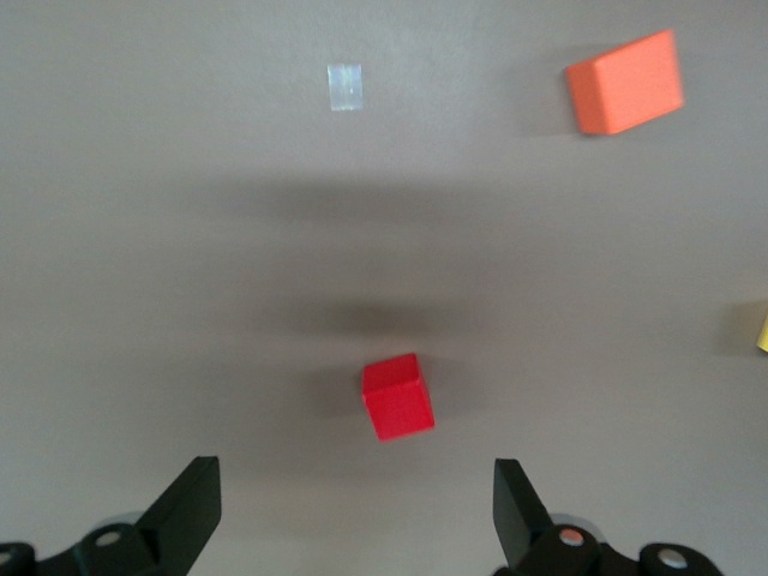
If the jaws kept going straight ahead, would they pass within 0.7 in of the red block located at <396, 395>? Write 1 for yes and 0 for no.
0
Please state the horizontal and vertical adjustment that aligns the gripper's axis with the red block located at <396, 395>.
right 0.7 in, then down 1.5 in
